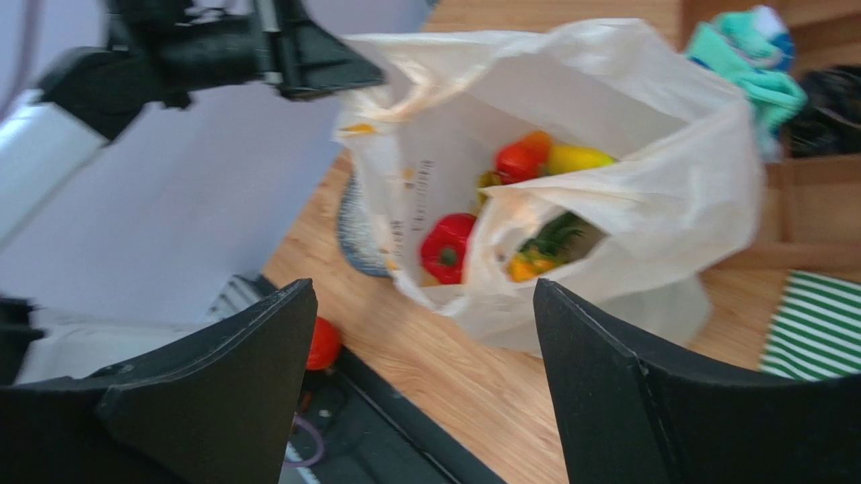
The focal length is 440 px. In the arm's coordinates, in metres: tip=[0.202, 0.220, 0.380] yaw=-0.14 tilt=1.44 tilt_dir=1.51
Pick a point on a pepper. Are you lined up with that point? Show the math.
Pepper: pixel (444, 244)
Going straight down, the gripper lands at: (617, 422)
Error right in the picture: about -0.116 m
Error up in the picture: about 0.168 m
Picture right, in the arm's axes = (cos(yaw), sin(yaw)) = (cos(-0.14), sin(-0.14)) = (0.990, -0.140)
Picture up, in the arm's axes = (-sin(yaw), cos(yaw)) = (0.140, 0.990)
Move = error right * picture right + error up * picture up = -0.116 * (0.990, -0.140) + 0.168 * (0.140, 0.990) = (-0.091, 0.183) m
Target = tip + move = (0.202, 0.220) + (-0.091, 0.183) = (0.111, 0.403) m
Distance to move = sqrt((-0.091)^2 + 0.183^2) = 0.204 m
Lined up (within 0.02 m)? 0.204 >= 0.02, so no
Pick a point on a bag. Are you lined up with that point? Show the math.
Bag: pixel (444, 116)
Going straight down, the gripper lands at: (617, 422)
Error right in the picture: about -0.071 m
Error up in the picture: about 0.264 m
Picture right, in the arm's axes = (cos(yaw), sin(yaw)) = (cos(-0.14), sin(-0.14)) = (0.990, -0.140)
Picture up, in the arm's axes = (-sin(yaw), cos(yaw)) = (0.140, 0.990)
Move = error right * picture right + error up * picture up = -0.071 * (0.990, -0.140) + 0.264 * (0.140, 0.990) = (-0.033, 0.271) m
Target = tip + move = (0.202, 0.220) + (-0.033, 0.271) = (0.169, 0.491) m
Distance to move = sqrt((-0.033)^2 + 0.271^2) = 0.273 m
Lined up (within 0.02 m)? 0.273 >= 0.02, so no
